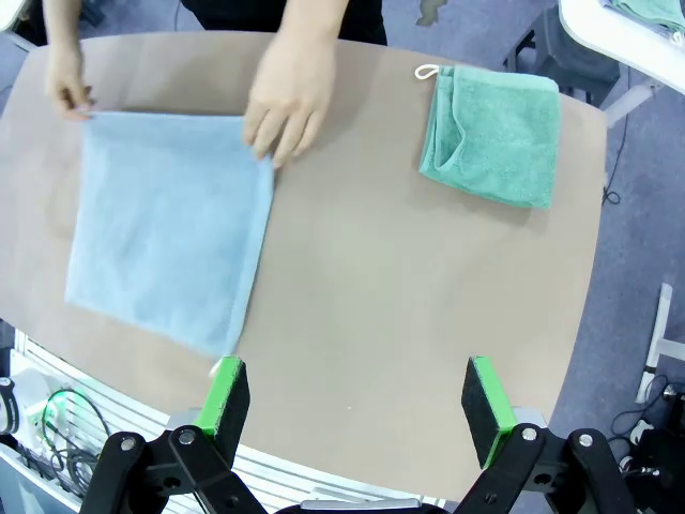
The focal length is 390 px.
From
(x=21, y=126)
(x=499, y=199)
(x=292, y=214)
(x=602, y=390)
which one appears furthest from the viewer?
(x=602, y=390)

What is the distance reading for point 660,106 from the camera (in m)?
1.248

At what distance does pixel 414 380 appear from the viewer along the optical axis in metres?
0.474

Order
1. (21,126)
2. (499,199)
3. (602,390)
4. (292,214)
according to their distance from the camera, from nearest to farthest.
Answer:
(499,199)
(292,214)
(21,126)
(602,390)

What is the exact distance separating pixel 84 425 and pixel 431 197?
2.803 feet

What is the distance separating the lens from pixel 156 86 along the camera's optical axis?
538mm

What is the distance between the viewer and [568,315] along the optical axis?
17.87 inches

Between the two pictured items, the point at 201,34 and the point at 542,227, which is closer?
the point at 542,227

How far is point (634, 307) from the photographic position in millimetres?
1253

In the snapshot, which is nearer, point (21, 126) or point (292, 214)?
point (292, 214)

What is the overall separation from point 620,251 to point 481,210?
1.219 metres

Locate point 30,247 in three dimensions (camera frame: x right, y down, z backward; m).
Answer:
(-0.590, -0.034, -0.561)

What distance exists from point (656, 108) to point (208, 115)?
1857 mm

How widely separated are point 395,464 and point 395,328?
0.617ft

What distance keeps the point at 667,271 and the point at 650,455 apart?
769mm

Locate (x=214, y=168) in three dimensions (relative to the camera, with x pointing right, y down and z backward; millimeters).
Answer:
(-182, -137, -516)

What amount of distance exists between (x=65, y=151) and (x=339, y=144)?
0.507m

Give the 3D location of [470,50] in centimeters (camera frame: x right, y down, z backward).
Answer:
(51.7, -87.9, -136.3)

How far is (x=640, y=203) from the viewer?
4.139ft

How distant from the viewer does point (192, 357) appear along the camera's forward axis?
511 mm

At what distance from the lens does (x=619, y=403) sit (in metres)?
1.242

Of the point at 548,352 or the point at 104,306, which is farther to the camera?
the point at 104,306

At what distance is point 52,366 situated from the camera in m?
0.701
